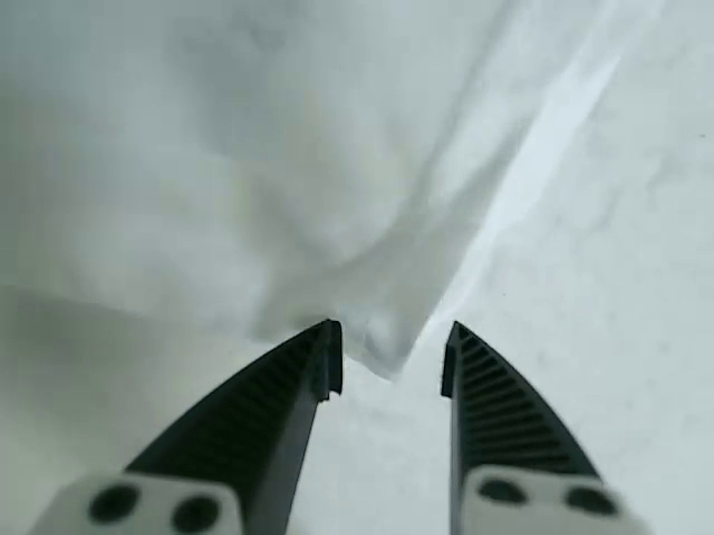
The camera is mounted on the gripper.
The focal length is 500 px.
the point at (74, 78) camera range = 14.9 cm
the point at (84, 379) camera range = 19.8 cm
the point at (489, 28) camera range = 13.7 cm
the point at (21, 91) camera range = 15.1 cm
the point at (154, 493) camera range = 7.5 cm
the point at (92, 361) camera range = 19.4 cm
